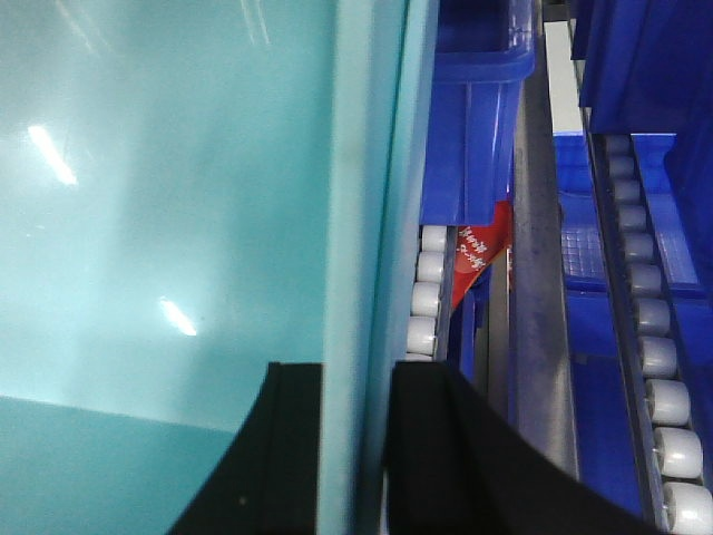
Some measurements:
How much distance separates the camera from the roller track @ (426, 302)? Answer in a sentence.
The roller track @ (426, 302) appears at a camera distance of 20.1 inches.
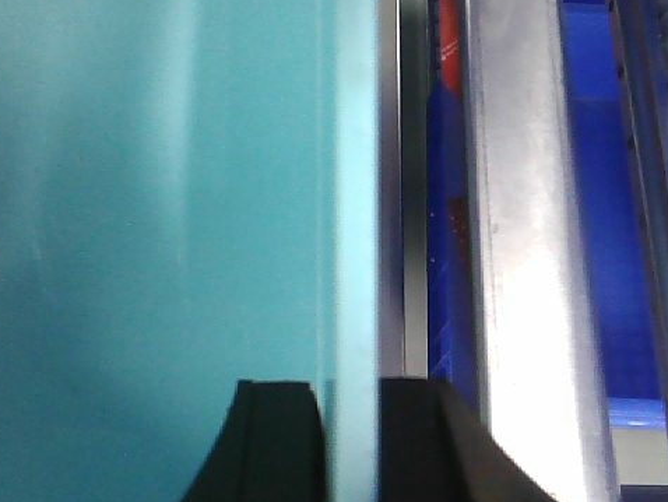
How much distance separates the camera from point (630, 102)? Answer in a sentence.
Point (630, 102) appears at a camera distance of 13.3 inches.
